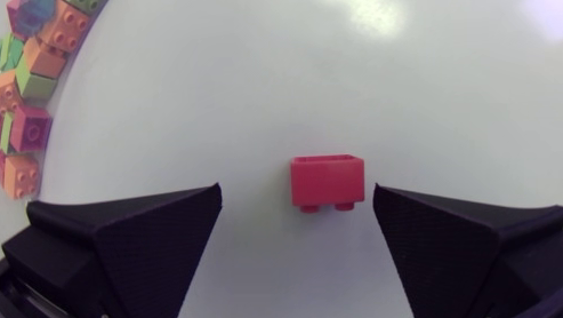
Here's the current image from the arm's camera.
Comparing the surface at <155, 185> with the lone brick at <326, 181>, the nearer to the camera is the lone brick at <326, 181>.
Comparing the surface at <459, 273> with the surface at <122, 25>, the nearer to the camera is the surface at <459, 273>.
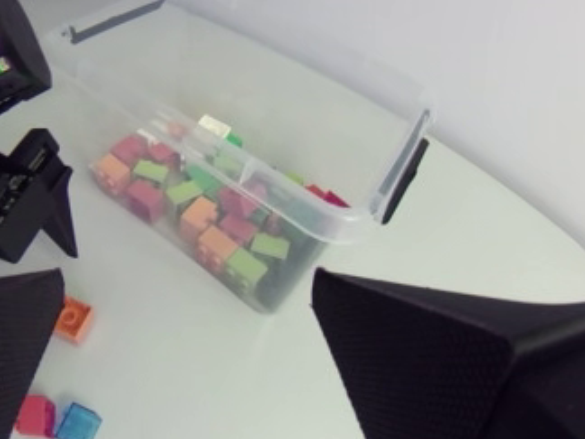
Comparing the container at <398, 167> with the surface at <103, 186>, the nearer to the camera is the container at <398, 167>.
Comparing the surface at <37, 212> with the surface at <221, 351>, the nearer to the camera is the surface at <37, 212>.
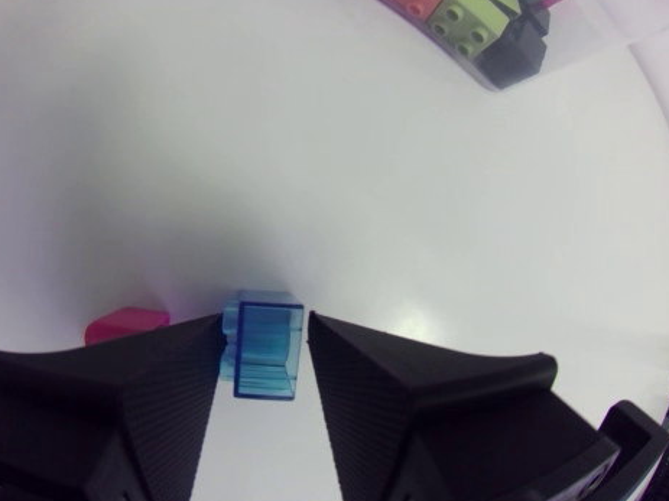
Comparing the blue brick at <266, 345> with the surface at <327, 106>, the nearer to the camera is the blue brick at <266, 345>.
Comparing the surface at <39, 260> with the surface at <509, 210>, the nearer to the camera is the surface at <39, 260>.
